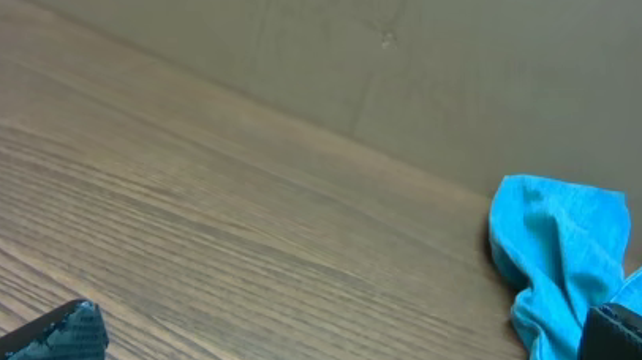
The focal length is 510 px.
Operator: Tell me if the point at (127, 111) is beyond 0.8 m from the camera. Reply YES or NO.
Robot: NO
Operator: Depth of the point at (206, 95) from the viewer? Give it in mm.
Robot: roughly 624 mm
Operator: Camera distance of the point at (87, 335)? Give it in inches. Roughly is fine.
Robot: roughly 4 in
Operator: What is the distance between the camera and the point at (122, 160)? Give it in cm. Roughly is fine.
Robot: roughly 46 cm
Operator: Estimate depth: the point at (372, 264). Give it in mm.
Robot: roughly 438 mm
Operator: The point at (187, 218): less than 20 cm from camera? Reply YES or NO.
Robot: NO
